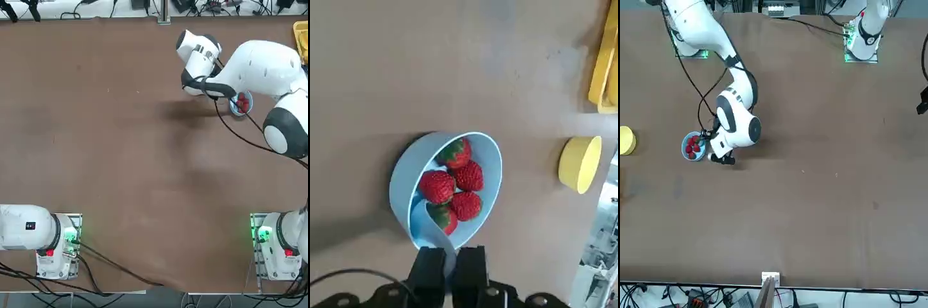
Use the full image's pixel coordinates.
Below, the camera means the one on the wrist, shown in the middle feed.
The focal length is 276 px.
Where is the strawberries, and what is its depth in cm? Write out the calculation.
Location: (437, 187)
Edges: (437, 170), (437, 204)
Apparent size = 204 − 170 = 34 px
Physical size ≈ 3.0 cm
Distance = focal length × physical size ÷ apparent size = 276 × 3.0 ÷ 34 = 24.4 cm
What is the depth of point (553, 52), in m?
0.397
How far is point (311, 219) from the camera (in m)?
0.201
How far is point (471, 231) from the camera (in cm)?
28.8
